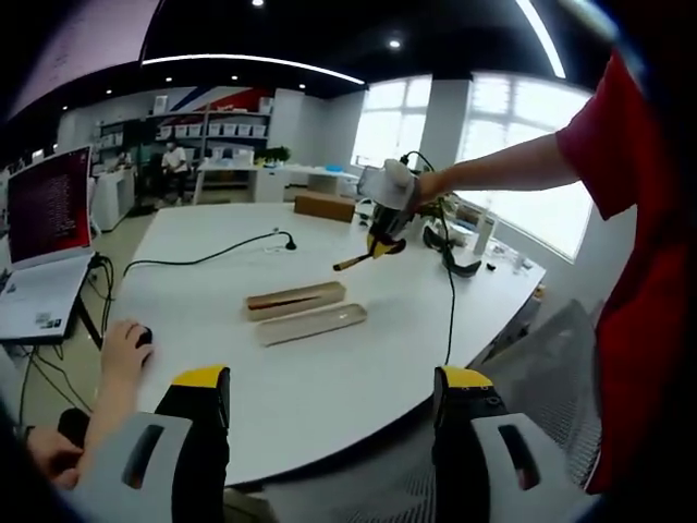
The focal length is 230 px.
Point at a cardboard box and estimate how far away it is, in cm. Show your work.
Location: (313, 204)
Edges: (295, 200), (354, 211)
Size in pixels = √((354 - 295)² + (211 - 200)²) = 60 px
Physical size ≈ 30.0 cm
Distance = focal length × physical size / size in pixels = 230 × 30.0 / 60 = 115.0 cm
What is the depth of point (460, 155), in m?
2.502
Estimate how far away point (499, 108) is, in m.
1.829
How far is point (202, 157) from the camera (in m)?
4.457
